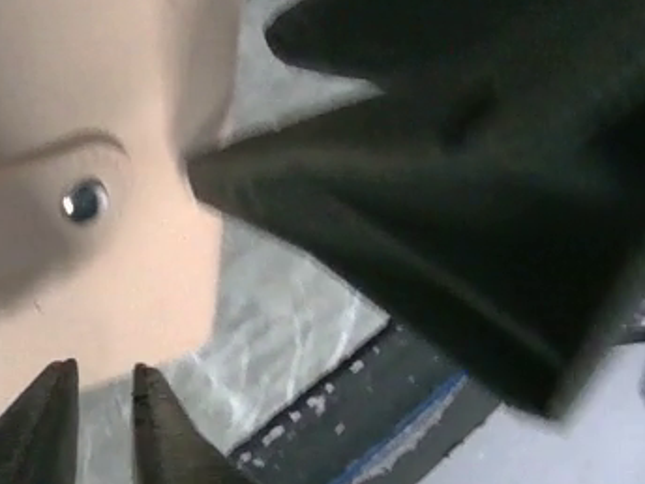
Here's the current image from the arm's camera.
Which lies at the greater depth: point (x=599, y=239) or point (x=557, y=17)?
point (x=599, y=239)
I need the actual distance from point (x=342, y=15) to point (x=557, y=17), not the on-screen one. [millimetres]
75mm
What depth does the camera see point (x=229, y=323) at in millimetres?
245mm
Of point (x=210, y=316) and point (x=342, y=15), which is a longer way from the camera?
point (x=210, y=316)
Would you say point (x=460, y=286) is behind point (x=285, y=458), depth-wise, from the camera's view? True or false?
false
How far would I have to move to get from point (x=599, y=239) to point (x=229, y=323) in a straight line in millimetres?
140mm
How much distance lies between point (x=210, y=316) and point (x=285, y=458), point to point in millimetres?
120mm
